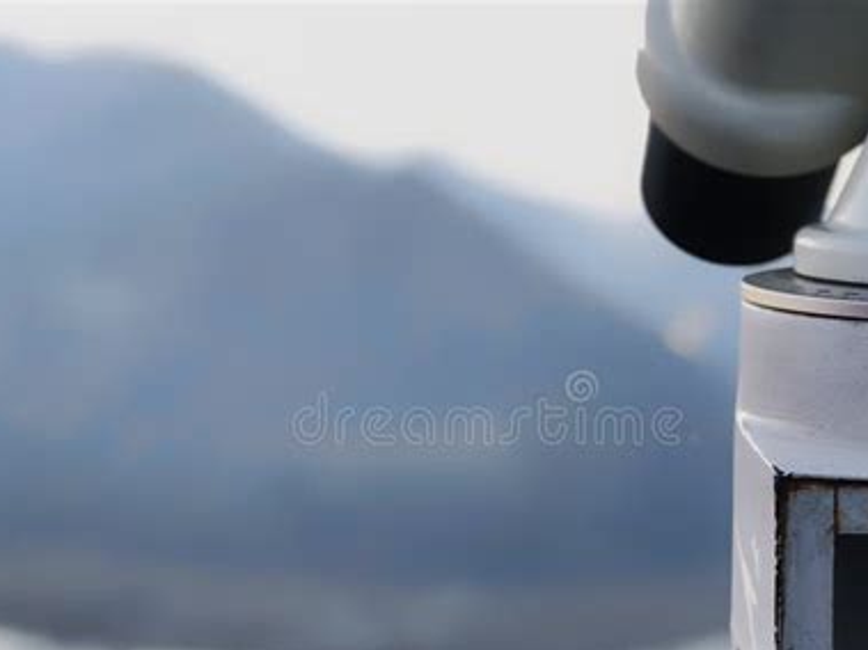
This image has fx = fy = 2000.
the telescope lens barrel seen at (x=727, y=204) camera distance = 50.4 inches
